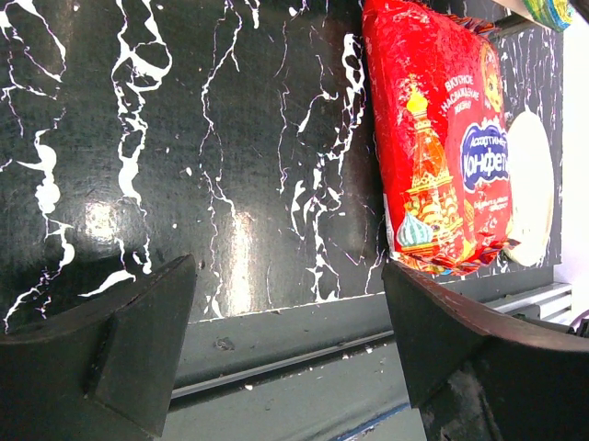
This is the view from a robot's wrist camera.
Prompt: Range to the surface at 263,23, in cm?
Response: 22.1

Prompt: Distance of the surface at 372,137 relative to the surface at 283,323, in cm?
Response: 16.1

Prompt: please estimate depth for the surface at 283,323
(Unit: cm)
Response: 25.3

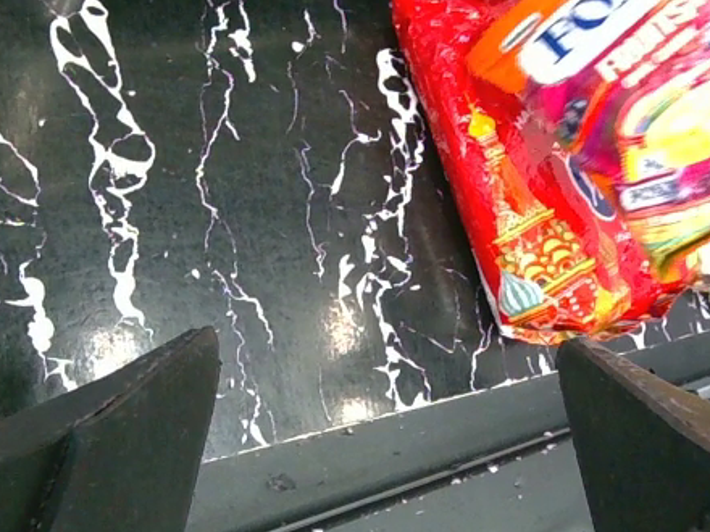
Prompt: Range to the surface at 21,276, in cm?
Response: 24.8

Prompt: Distance of the surface at 631,349 relative to the surface at 289,105, in cm?
Response: 29.6

Prompt: please estimate depth for the surface at 96,268
(Unit: cm)
Response: 26.3

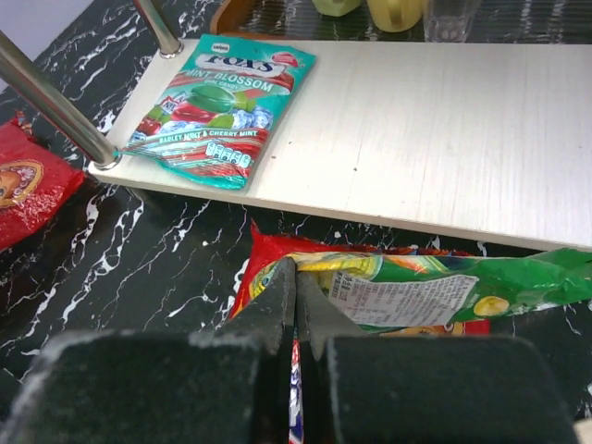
Prompt: Range to the surface at 477,99, in cm?
Response: 31.1

Prompt: Distance of the surface at 61,319 relative to the surface at 470,384, in cm?
Response: 43.0

Prompt: please estimate depth for the surface at 61,319
(Unit: cm)
Response: 36.5

